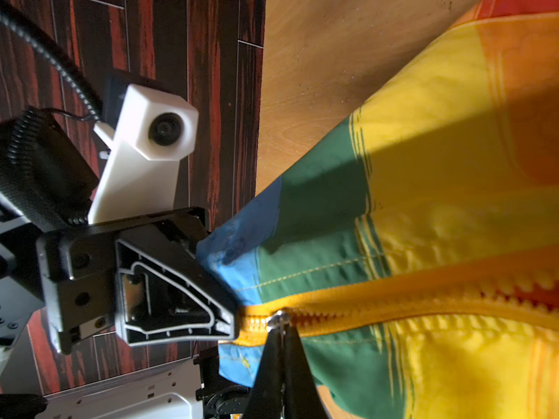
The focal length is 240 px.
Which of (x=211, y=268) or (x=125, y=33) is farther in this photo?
(x=125, y=33)

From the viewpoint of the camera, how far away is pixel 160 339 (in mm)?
128

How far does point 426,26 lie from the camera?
0.18m

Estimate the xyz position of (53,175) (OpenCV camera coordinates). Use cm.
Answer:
(-15.4, -2.2, 15.9)

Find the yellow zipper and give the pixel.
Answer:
[411, 301]

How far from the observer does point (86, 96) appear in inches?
5.22

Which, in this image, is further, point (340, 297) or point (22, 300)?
point (22, 300)

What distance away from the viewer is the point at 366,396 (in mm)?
97

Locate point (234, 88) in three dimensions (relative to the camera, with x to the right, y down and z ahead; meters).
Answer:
(-0.110, -0.281, 0.577)

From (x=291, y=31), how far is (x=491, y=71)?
0.36 m

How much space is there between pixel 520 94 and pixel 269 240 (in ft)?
0.42

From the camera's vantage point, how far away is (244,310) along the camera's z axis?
110 millimetres

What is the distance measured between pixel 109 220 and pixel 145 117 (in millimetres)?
66

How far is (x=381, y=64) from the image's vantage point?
0.22 metres

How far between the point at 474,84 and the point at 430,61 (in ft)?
0.08

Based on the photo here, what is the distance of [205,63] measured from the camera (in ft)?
1.76

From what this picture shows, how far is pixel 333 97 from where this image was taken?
0.29 m

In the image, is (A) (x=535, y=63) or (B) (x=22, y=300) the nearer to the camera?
(A) (x=535, y=63)
